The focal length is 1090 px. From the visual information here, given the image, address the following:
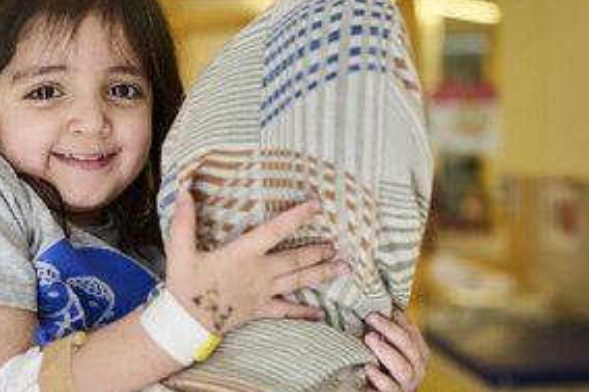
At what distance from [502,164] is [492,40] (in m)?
1.16

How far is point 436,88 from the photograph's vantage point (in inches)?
165

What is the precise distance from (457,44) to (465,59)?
71 mm

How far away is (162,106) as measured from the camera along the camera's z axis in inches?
47.2

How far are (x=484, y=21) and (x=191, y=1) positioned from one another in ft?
3.99

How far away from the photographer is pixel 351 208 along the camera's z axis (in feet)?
2.76

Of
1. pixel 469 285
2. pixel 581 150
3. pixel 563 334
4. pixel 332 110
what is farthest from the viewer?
pixel 469 285

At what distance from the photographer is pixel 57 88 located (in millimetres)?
1081

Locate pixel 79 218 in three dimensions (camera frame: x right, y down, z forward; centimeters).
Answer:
(-23, 2, 117)

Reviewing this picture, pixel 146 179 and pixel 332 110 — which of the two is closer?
pixel 332 110

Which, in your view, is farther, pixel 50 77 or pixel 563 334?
pixel 563 334

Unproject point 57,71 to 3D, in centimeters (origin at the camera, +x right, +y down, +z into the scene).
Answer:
(-23, -12, 107)

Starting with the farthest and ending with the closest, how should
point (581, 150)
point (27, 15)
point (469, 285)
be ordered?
point (469, 285), point (581, 150), point (27, 15)

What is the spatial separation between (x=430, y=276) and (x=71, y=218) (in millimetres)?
3383

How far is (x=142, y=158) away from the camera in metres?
1.14

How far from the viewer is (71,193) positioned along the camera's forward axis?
1.10 metres

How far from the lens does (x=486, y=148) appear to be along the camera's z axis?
12.7ft

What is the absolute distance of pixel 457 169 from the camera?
4.56m

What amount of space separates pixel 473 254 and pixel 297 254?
3.84m

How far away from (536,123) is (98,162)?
227cm

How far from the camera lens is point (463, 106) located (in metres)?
3.96

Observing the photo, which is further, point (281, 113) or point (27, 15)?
point (27, 15)

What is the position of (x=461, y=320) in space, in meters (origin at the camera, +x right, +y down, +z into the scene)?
(0.57, 0.42, 3.74)
